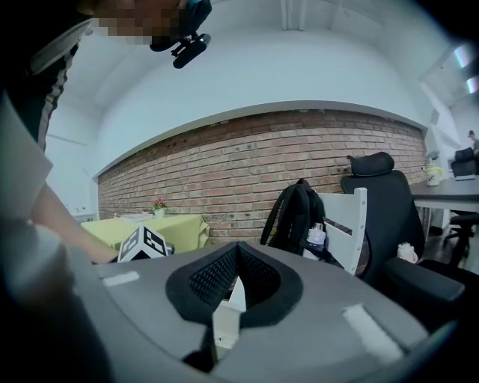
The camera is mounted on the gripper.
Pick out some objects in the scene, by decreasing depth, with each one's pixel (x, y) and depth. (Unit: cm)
- potted flower: [159, 207], 73.7 cm
- black backpack: [299, 207], 39.9 cm

